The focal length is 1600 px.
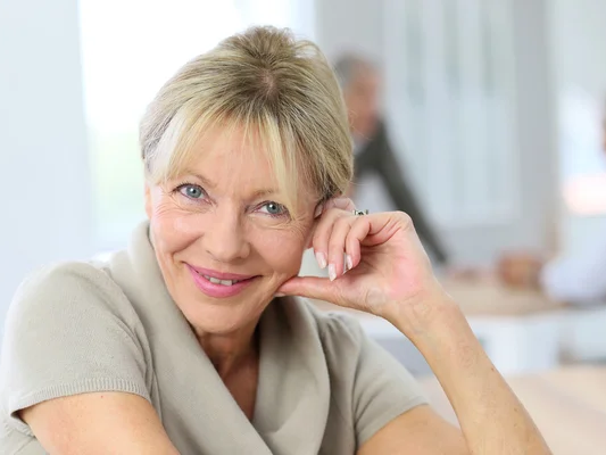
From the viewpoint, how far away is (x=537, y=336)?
198 inches

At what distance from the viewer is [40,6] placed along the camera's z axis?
16.7 ft

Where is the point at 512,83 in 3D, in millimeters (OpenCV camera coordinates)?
(1611, -1108, 12348)

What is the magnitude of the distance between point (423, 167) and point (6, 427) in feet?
33.4

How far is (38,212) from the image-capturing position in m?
5.12

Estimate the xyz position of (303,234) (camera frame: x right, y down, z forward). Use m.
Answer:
(0.00, 0.01, 2.33)

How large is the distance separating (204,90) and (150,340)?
36 cm

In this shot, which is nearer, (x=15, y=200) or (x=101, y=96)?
(x=15, y=200)

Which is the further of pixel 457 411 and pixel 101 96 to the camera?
pixel 101 96

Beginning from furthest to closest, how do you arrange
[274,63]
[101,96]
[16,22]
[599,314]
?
[101,96] → [599,314] → [16,22] → [274,63]

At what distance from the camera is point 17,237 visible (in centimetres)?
506

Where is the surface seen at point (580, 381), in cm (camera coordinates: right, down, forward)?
(60, 33, 345)

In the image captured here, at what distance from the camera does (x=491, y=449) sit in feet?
7.34

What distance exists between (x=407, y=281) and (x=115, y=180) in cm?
906

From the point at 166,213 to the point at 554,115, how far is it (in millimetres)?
10408

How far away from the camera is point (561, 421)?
114 inches

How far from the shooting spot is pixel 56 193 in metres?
5.17

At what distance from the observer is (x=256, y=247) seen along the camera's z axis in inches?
87.7

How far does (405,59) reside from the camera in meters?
11.9

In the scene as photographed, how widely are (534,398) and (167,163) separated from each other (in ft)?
4.24

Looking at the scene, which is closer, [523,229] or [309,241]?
[309,241]

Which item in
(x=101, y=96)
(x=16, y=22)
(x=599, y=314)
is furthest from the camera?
(x=101, y=96)

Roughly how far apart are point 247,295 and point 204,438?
22 centimetres
